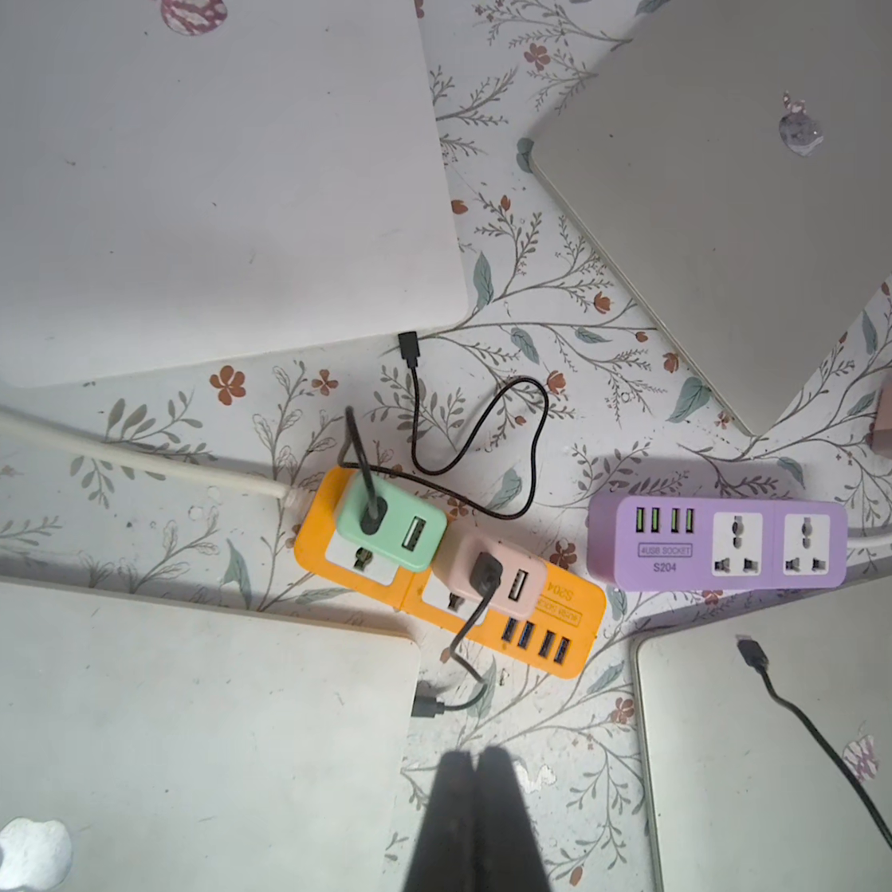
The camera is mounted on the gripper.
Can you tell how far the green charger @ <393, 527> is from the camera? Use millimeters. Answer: 207
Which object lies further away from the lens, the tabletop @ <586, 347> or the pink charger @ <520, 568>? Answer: tabletop
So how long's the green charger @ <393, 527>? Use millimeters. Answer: 41
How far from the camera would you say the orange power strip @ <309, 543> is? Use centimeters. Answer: 24.0
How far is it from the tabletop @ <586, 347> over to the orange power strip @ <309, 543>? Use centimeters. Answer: 17.6
